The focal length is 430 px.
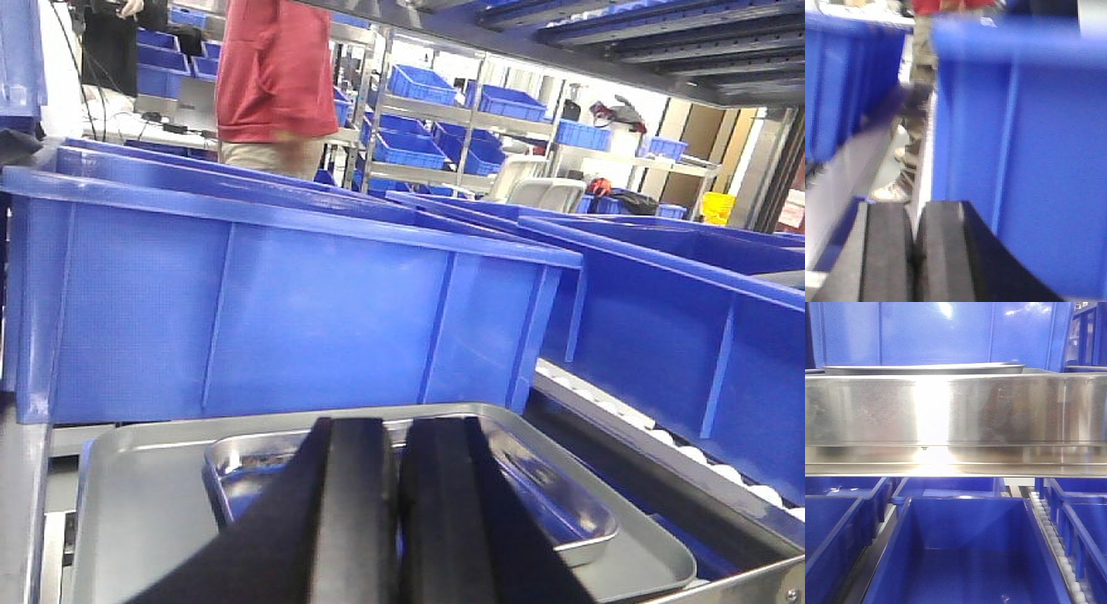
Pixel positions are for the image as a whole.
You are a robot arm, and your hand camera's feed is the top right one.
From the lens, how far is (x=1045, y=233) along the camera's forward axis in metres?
0.268

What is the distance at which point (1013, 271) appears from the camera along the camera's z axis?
84mm

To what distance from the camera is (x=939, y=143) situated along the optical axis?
10.63 inches

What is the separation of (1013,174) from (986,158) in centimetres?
1.8

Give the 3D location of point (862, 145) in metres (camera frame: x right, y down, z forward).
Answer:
(-0.111, -0.006, 0.509)

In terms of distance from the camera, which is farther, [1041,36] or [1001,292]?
[1041,36]

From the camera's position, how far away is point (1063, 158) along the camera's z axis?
0.251 metres

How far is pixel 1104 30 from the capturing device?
0.814 ft

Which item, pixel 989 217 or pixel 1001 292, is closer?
pixel 1001 292

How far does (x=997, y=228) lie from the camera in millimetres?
266

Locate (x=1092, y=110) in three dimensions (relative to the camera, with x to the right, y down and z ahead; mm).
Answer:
(72, -22, 240)

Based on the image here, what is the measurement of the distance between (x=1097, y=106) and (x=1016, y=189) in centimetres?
6.4

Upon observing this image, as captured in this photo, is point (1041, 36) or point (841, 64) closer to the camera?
point (1041, 36)

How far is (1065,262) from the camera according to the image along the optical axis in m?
0.274

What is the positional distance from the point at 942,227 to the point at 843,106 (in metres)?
0.428

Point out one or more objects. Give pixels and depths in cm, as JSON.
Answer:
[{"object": "blue bin", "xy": [1066, 180], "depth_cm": 25.5}]

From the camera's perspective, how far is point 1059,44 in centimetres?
22.7

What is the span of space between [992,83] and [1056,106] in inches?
1.42
